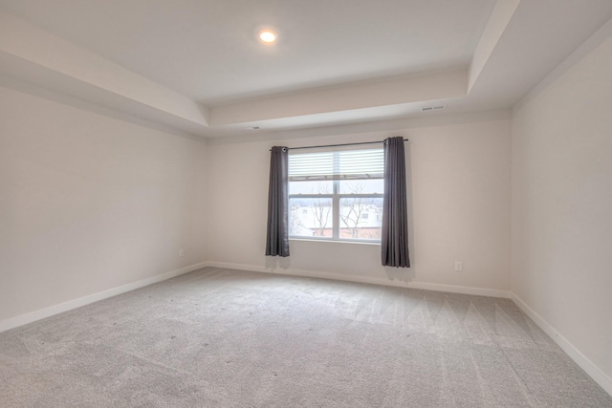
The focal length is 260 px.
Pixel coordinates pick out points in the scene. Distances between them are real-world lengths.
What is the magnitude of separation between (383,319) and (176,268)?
3.35 meters

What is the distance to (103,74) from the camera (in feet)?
8.87

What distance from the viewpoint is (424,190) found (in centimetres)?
365

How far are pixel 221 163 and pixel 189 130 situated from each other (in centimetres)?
78

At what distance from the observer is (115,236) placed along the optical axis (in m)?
3.41

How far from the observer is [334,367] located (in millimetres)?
1946

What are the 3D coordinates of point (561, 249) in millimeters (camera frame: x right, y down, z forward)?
(2183, 392, 2254)

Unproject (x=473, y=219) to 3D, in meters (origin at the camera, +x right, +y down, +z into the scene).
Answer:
(2.18, 0.20, 3.44)

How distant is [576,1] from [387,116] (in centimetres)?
213

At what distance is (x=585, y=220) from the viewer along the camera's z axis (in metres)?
1.96

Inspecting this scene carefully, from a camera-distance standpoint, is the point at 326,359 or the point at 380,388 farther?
the point at 326,359

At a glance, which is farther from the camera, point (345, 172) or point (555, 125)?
point (345, 172)

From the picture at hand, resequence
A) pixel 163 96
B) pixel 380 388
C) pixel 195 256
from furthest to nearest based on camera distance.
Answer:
pixel 195 256, pixel 163 96, pixel 380 388

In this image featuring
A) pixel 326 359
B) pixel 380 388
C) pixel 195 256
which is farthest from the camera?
pixel 195 256

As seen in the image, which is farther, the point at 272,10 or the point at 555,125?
the point at 555,125

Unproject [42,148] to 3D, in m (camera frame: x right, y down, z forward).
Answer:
(-2.71, -0.57, 2.71)

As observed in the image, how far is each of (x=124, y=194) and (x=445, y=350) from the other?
13.2 feet

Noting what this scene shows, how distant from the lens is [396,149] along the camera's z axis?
12.0ft

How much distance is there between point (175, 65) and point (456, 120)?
3471 mm

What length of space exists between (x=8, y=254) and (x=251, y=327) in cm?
238

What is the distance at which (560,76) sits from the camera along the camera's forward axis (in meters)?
2.24

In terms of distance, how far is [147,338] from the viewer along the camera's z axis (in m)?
2.33

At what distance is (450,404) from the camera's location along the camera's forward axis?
1.59 meters
